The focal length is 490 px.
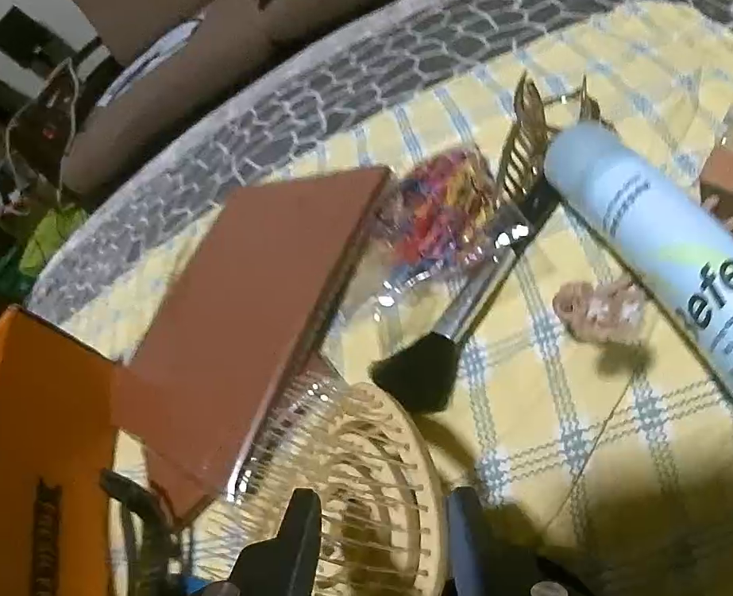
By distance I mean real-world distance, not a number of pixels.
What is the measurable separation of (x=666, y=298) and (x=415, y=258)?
0.318ft

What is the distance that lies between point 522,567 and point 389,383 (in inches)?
4.36

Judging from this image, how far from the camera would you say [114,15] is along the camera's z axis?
3.957 ft

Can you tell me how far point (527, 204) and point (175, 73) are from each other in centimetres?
91.5

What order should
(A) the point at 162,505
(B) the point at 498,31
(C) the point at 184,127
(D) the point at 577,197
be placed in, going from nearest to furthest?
(D) the point at 577,197 < (A) the point at 162,505 < (B) the point at 498,31 < (C) the point at 184,127

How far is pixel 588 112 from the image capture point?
7.37 inches

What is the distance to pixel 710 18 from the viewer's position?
205 mm

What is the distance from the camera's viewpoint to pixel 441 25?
0.345 m

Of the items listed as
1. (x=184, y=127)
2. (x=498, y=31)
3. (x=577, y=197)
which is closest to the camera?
(x=577, y=197)

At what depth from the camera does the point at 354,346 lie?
21.1cm

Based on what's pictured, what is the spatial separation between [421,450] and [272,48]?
0.921 meters

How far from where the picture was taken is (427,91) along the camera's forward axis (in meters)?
0.293

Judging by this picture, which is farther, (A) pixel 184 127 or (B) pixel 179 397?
(A) pixel 184 127

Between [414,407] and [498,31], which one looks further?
[498,31]

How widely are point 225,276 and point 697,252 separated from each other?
0.756 feet

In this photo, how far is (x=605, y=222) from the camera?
153 millimetres

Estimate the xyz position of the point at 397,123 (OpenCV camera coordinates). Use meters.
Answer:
(0.018, -0.108, 0.287)

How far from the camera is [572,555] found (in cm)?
12.2

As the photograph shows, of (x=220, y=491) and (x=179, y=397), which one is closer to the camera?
(x=220, y=491)

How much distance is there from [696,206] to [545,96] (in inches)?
5.20

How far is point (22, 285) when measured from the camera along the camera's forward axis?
4.637 feet

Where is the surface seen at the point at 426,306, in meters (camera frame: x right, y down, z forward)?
(0.025, 0.003, 0.201)

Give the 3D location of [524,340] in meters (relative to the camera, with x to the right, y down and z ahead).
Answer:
(0.057, 0.014, 0.170)
